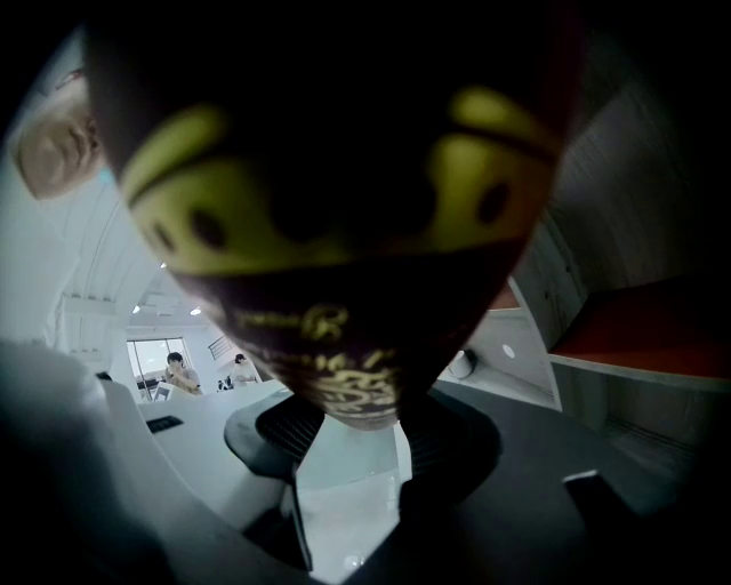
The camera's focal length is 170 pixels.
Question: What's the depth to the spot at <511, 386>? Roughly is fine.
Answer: approximately 42 cm

